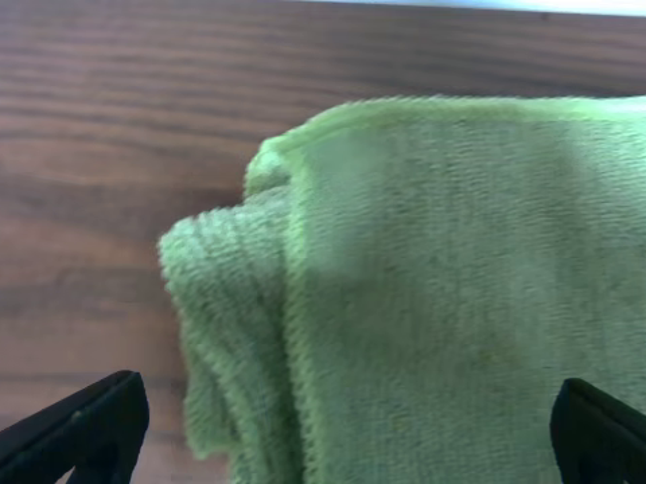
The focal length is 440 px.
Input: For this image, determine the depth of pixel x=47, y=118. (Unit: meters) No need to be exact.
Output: about 0.17 meters
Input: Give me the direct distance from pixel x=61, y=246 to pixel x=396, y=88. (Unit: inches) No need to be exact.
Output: about 5 inches
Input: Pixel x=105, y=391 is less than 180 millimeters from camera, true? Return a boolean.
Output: true
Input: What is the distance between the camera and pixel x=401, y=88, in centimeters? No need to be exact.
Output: about 15 centimeters
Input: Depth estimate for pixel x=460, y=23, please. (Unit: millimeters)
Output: about 156 millimeters
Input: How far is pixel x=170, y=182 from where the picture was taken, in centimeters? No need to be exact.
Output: about 15 centimeters
